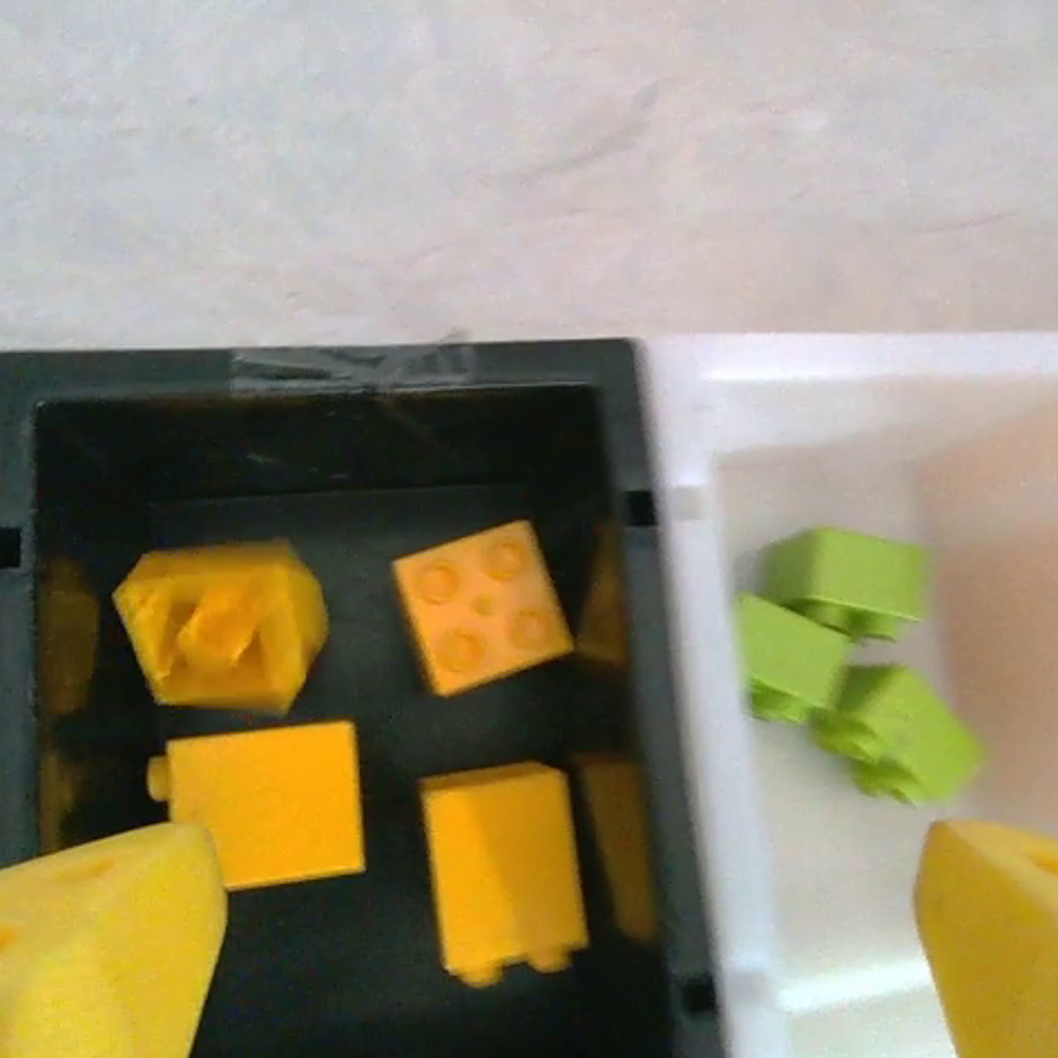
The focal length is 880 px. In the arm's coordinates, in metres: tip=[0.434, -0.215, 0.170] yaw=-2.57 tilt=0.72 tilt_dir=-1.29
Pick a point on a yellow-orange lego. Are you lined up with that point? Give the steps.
Yellow-orange lego: at (476, 592)
Where the gripper would land if lowered vertically: (447, 805)
Error right in the picture ≈ 0.004 m
Error up in the picture ≈ 0.047 m
Picture right, in the arm's axes = (cos(yaw), sin(yaw)) = (cos(-2.57), sin(-2.57)) = (-0.841, -0.541)
Picture up, in the arm's axes = (-sin(yaw), cos(yaw)) = (0.541, -0.841)
Move = error right · picture right + error up · picture up = 0.004 · (-0.841, -0.541) + 0.047 · (0.541, -0.841) = (0.022, -0.042) m
Target = tip + move = (0.434, -0.215) + (0.022, -0.042) = (0.456, -0.257) m
Length of the move = √(0.022² + (-0.042)²) = 0.047 m
Lined up (within 0.02 m)? 0.047 ≥ 0.02, so no
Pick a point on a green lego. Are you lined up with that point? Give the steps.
Green lego: at (853, 581)
Where the gripper would land if lowered vertically: (447, 805)
Error right in the picture ≈ 0.101 m
Error up in the picture ≈ 0.054 m
Picture right, in the arm's axes = (cos(yaw), sin(yaw)) = (cos(-2.57), sin(-2.57)) = (-0.841, -0.541)
Picture up, in the arm's axes = (-sin(yaw), cos(yaw)) = (0.541, -0.841)
Move = error right · picture right + error up · picture up = 0.101 · (-0.841, -0.541) + 0.054 · (0.541, -0.841) = (-0.056, -0.100) m
Target = tip + move = (0.434, -0.215) + (-0.056, -0.100) = (0.378, -0.315) m
Length of the move = √((-0.056)² + (-0.100)²) = 0.115 m
Lined up (within 0.02 m)? 0.115 ≥ 0.02, so no
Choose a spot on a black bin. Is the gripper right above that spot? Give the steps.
Black bin: at (358, 456)
Where the gripper would land if lowered vertically: (447, 805)
Error right in the picture ≈ -0.023 m
Error up in the picture ≈ 0.078 m
Picture right, in the arm's axes = (cos(yaw), sin(yaw)) = (cos(-2.57), sin(-2.57)) = (-0.841, -0.541)
Picture up, in the arm's axes = (-sin(yaw), cos(yaw)) = (0.541, -0.841)
Move = error right · picture right + error up · picture up = -0.023 · (-0.841, -0.541) + 0.078 · (0.541, -0.841) = (0.062, -0.053) m
Target = tip + move = (0.434, -0.215) + (0.062, -0.053) = (0.496, -0.268) m
Length of the move = √(0.062² + (-0.053)²) = 0.082 m
Lined up (within 0.02 m)? 0.082 ≥ 0.02, so no
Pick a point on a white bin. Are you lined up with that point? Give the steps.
White bin: at (998, 451)
Where the gripper would land if lowered vertically: (447, 805)
Error right in the picture ≈ 0.142 m
Error up in the picture ≈ 0.088 m
Picture right, in the arm's axes = (cos(yaw), sin(yaw)) = (cos(-2.57), sin(-2.57)) = (-0.841, -0.541)
Picture up, in the arm's axes = (-sin(yaw), cos(yaw)) = (0.541, -0.841)
Move = error right · picture right + error up · picture up = 0.142 · (-0.841, -0.541) + 0.088 · (0.541, -0.841) = (-0.072, -0.151) m
Target = tip + move = (0.434, -0.215) + (-0.072, -0.151) = (0.362, -0.366) m
Length of the move = √((-0.072)² + (-0.151)²) = 0.167 m
Lined up (within 0.02 m)? 0.167 ≥ 0.02, so no
